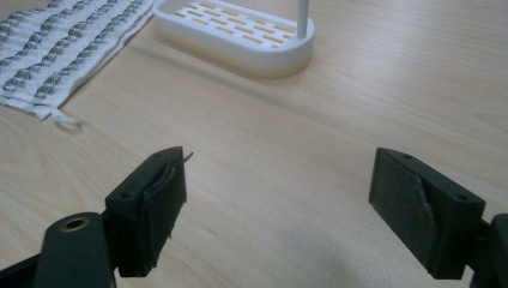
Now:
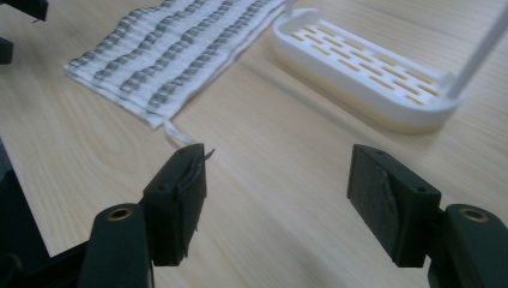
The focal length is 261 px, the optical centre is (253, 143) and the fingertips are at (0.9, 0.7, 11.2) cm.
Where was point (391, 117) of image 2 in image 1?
[258, 64]
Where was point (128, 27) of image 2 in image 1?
[10, 30]
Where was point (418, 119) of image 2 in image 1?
[278, 61]
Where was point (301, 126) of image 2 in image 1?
[186, 90]
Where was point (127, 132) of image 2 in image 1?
[13, 126]
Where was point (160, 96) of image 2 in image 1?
[46, 88]
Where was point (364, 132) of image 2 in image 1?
[243, 84]
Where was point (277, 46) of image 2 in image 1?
[160, 25]
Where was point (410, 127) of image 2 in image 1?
[276, 71]
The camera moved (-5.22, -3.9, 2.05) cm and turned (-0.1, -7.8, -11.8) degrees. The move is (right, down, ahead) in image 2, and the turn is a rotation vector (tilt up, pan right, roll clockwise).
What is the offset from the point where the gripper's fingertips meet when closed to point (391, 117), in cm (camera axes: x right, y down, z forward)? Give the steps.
In image 1: (258, 64)
Lens distortion: small
With the camera's turn undone = (258, 64) rotated by (0.1, 7.8, 11.8) degrees = (310, 69)
Disparity in x = 310 - 391 = -81 px
Pixels from centre = 310 - 253 = 57 px
Depth = (focal length * move right - pixels from centre * move ahead) / disparity = (261 * (-5.22) - 57 * 2.05) / (-81) = (-1362.42 - 116.85) / (-81) = -1479.27 / (-81) = 18.3 cm
Right of the camera = (x - centre x) * depth / focal length = (391 - 253) * 18.3 / 261 = 9.7 cm
Down from the camera = (y - centre y) * depth / focal length = (117 - 143) * 18.3 / 261 = -1.8 cm
From the fingertips = (right, down, depth) - fingertips = (9.7, -1.8, 18.3) - (0.9, 0.7, 11.2) = (8.8, -2.5, 7.1) cm
Between the fingers? no
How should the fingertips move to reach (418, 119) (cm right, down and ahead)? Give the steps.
In image 1: (278, 61)
Lens distortion: small
With the camera's turn undone = (278, 61) rotated by (0.1, 7.8, 11.8) degrees = (331, 69)
Disparity in x = 331 - 418 = -87 px
Pixels from centre = 331 - 253 = 78 px
Depth = (focal length * move right - pixels from centre * move ahead) / disparity = (261 * (-5.22) - 78 * 2.05) / (-87) = (-1362.42 - 159.9) / (-87) = -1522.32 / (-87) = 17.5 cm
Right of the camera = (x - centre x) * depth / focal length = (418 - 253) * 17.5 / 261 = 11.1 cm
Down from the camera = (y - centre y) * depth / focal length = (119 - 143) * 17.5 / 261 = -1.6 cm
From the fingertips = (right, down, depth) - fingertips = (11.1, -1.6, 17.5) - (0.9, 0.7, 11.2) = (10.2, -2.3, 6.3) cm
Between the fingers? no
